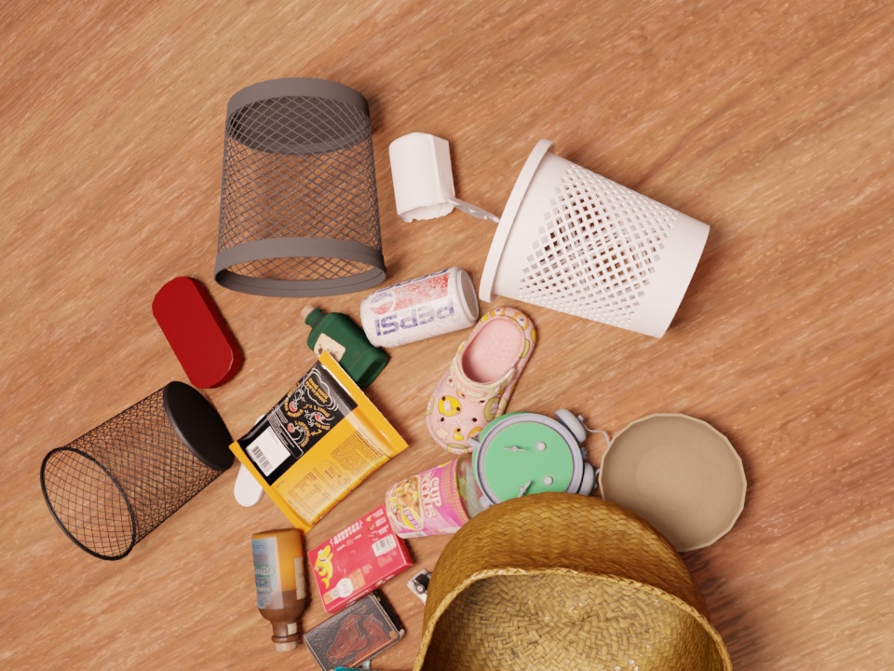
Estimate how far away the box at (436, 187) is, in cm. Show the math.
Opposite edges: (399, 216), (497, 217)
Physical span ≈ 12.3 cm
Span in pixels = √((497 − 399)² + (217 − 216)²) = 98 px
Focal length ≈ 850 px
Depth = focal length × physical span ÷ span in pixels = 850 × 12.3 ÷ 98 = 106.7 cm
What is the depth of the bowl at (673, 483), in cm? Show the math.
Opposite edges: (613, 436), (736, 522)
Physical span ≈ 16.9 cm
Span in pixels = √((736 − 613)² + (522 − 436)²) = 150 px
Depth = focal length × physical span ÷ span in pixels = 850 × 16.9 ÷ 150 = 95.8 cm
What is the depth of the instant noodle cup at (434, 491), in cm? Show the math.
Opposite edges: (389, 521), (476, 487)
Physical span ≈ 11.6 cm
Span in pixels = √((476 − 389)² + (521 − 487)²) = 93 px
Depth = focal length × physical span ÷ span in pixels = 850 × 11.6 ÷ 93 = 106.0 cm
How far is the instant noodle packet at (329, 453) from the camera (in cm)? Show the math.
Opposite edges: (262, 488), (368, 397)
Physical span ≈ 18.6 cm
Span in pixels = √((368 − 262)² + (488 − 397)²) = 140 px
Depth = focal length × physical span ÷ span in pixels = 850 × 18.6 ÷ 140 = 112.9 cm
